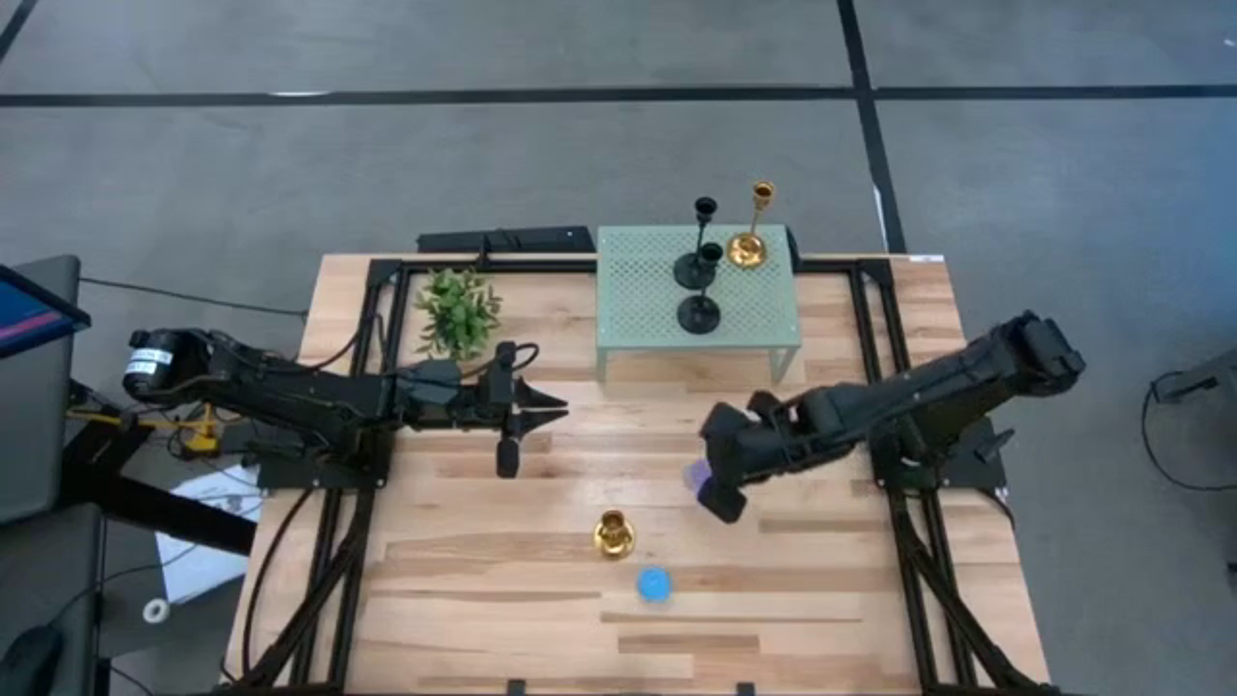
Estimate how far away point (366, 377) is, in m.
0.806
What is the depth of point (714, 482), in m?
0.799
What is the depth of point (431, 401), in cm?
74.1
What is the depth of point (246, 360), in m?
0.734
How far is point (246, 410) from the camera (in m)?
0.817
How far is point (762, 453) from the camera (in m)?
0.698
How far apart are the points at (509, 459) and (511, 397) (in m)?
0.094
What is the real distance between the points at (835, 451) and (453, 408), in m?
0.474
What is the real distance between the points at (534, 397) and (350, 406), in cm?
23.3
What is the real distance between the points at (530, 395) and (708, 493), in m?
0.269
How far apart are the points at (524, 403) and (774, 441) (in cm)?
34.7
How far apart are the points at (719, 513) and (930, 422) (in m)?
0.342
